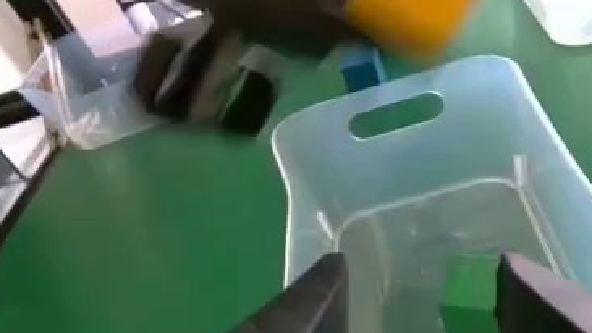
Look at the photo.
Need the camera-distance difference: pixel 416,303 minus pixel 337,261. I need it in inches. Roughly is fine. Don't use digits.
seven inches
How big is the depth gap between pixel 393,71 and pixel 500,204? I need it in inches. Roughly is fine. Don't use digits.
seven inches
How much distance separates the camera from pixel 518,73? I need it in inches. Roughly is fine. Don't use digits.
ten inches
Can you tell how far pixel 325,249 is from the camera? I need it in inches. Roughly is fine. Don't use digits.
twelve inches
